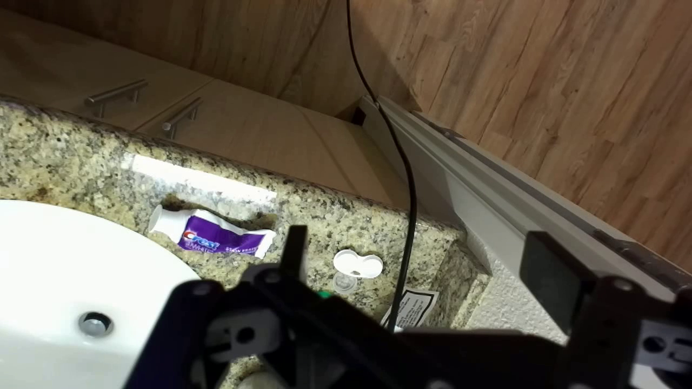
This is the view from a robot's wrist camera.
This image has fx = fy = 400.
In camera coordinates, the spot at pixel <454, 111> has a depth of 146 centimeters.
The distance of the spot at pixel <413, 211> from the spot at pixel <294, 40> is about 97 centimeters.
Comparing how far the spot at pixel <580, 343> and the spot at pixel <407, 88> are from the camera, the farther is the spot at pixel <407, 88>.
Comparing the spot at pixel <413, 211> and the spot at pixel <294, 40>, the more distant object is the spot at pixel <294, 40>.
